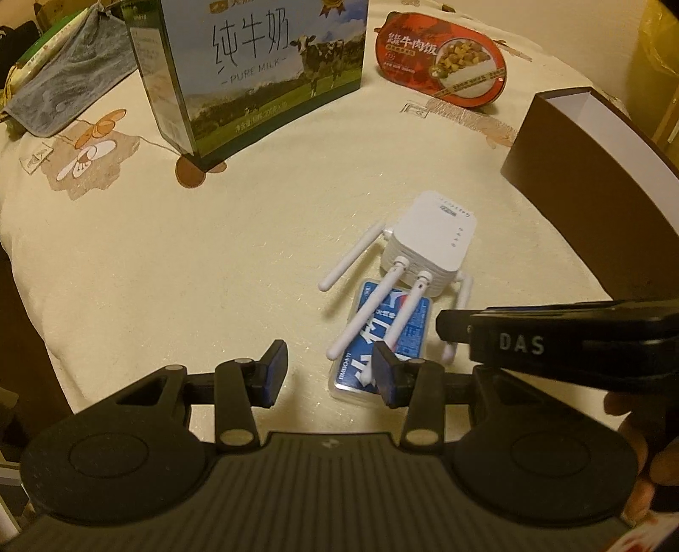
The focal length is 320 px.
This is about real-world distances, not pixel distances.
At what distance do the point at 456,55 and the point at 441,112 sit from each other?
0.336 ft

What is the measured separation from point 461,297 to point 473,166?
0.210m

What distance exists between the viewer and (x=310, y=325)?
0.238 meters

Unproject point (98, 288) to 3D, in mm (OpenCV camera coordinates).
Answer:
(-222, 18, 245)

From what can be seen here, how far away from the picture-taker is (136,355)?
21.7 cm

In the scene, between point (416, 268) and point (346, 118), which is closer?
point (416, 268)

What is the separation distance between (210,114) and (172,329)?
20.9cm

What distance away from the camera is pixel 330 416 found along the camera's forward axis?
0.204 meters

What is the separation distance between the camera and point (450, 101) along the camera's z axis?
422 mm

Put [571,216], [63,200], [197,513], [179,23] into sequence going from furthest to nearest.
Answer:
[63,200], [571,216], [179,23], [197,513]

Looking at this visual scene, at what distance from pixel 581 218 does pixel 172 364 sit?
41.8 cm

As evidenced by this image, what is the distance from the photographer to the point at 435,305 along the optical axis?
0.249 metres

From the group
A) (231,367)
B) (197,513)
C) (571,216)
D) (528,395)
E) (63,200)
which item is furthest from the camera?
(63,200)

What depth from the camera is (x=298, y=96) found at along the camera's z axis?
34.9 centimetres

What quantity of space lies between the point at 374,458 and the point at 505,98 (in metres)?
0.622

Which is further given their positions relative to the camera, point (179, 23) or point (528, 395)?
point (179, 23)

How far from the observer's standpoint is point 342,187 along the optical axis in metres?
0.313

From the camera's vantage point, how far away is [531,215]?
0.308 meters

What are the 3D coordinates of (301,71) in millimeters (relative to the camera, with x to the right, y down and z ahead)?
(-33, -236, 322)

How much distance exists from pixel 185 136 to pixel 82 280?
0.184 m

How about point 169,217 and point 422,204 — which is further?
point 169,217

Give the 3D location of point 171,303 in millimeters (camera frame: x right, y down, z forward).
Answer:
(-133, 28, 242)

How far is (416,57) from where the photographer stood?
15.84 inches
